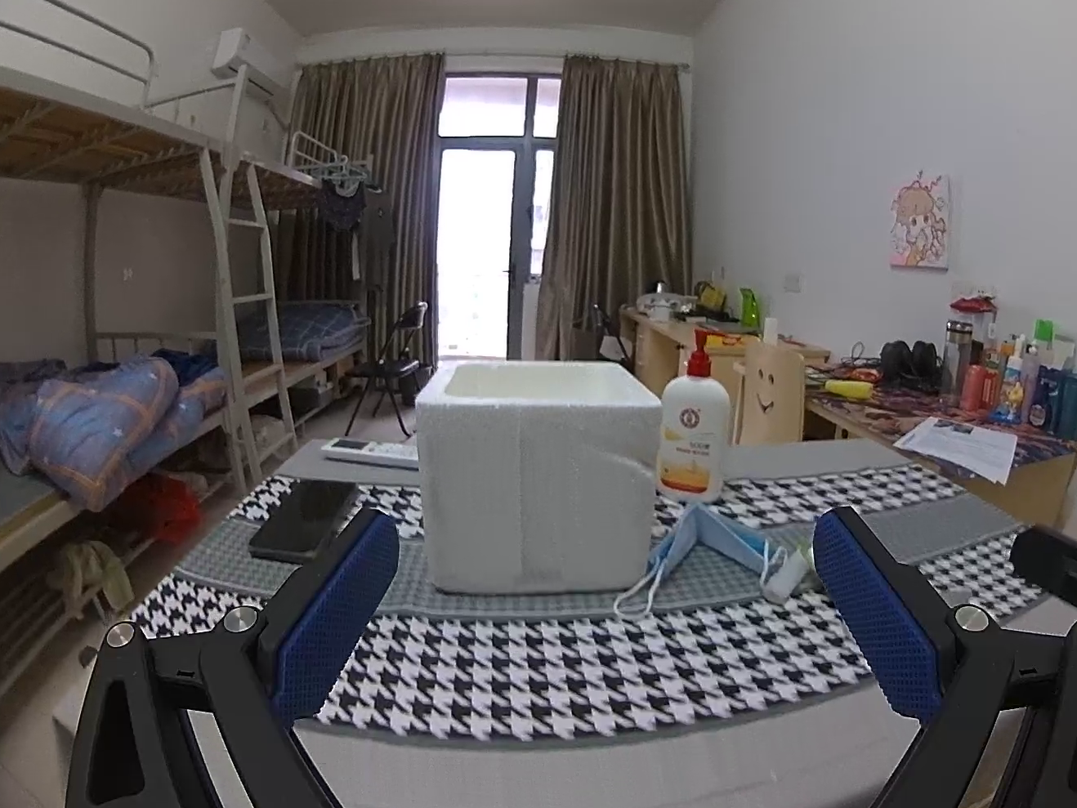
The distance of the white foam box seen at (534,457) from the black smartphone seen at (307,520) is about 0.27 meters.
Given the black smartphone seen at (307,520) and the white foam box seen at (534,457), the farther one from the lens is the black smartphone.
